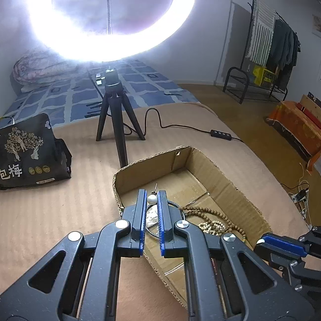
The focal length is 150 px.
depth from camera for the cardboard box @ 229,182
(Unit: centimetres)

24 centimetres.

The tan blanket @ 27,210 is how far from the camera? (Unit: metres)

0.20 metres.

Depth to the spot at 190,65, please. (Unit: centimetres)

151 centimetres.

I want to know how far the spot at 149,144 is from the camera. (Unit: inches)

15 inches.

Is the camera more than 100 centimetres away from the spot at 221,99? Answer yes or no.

Yes.

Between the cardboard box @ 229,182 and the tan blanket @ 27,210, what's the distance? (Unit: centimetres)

39 centimetres.

